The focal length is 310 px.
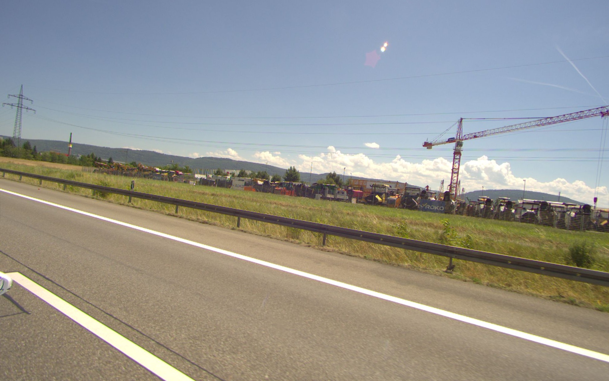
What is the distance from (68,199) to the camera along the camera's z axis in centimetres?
1544

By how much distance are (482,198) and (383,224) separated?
44.3 m

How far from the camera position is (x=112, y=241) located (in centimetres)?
720

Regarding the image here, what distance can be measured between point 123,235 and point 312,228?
5679mm

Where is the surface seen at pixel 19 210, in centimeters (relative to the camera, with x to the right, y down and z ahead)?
(-921, 35, 1007)

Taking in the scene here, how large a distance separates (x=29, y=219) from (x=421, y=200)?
1750 inches

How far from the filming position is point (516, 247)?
1122 centimetres

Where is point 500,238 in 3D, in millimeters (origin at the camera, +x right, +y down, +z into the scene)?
(7674, 1508, 12369)

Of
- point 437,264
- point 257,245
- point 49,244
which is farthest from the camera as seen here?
point 437,264

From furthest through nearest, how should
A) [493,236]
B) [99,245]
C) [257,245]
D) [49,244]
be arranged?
[493,236] → [257,245] → [99,245] → [49,244]

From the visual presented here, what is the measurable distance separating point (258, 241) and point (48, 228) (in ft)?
17.6

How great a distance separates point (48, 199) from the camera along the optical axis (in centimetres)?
1440

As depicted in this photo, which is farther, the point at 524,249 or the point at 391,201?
the point at 391,201

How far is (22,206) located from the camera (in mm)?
11104

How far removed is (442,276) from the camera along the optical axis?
26.7 feet

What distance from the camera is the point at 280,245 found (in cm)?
971

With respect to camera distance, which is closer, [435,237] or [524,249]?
[524,249]

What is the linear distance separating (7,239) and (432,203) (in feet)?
150

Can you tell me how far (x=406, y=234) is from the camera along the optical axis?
1145 cm

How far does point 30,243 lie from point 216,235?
4723 mm

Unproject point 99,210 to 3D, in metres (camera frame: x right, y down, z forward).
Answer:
(-8.37, 0.45, 12.71)

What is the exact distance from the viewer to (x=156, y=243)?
24.6 ft
